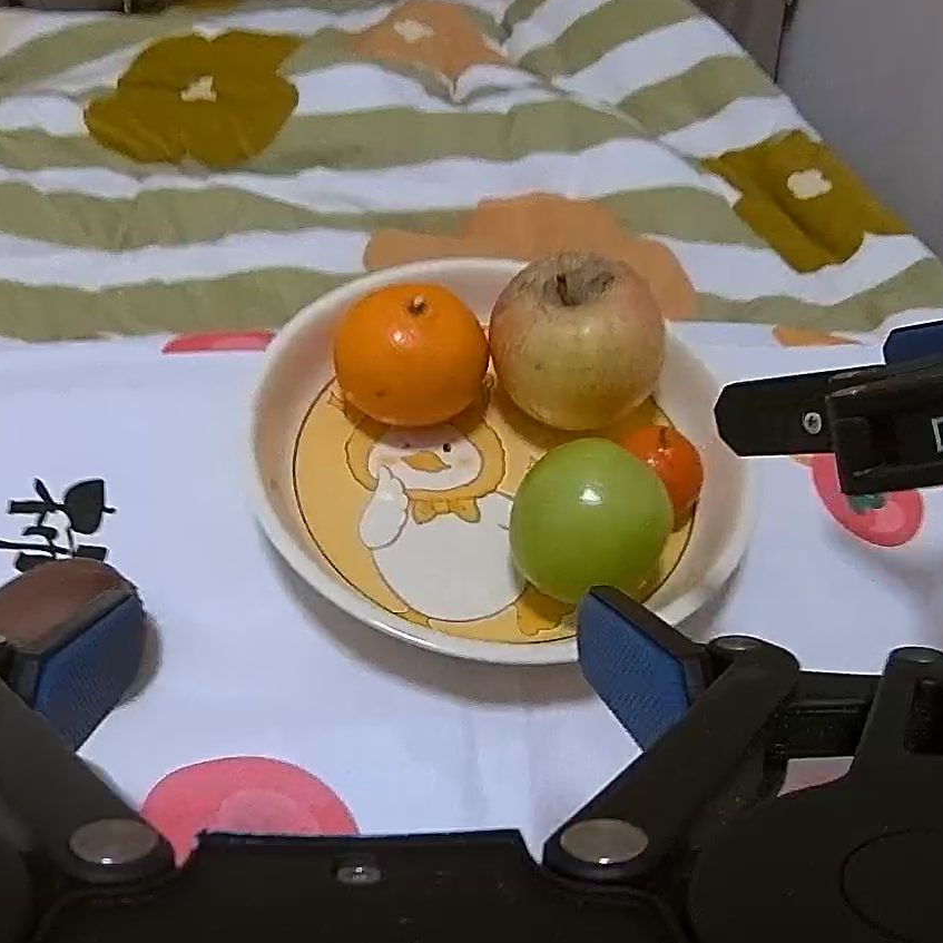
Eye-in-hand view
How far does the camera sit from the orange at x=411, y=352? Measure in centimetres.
31.3 cm.
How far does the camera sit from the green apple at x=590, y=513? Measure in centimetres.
25.8 cm.
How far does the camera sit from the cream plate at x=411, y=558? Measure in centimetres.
29.7 cm.
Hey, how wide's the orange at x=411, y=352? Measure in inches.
2.4 in.
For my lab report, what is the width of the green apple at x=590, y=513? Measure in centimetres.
5.3 cm.
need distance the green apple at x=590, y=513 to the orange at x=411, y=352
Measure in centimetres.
9.5 cm.
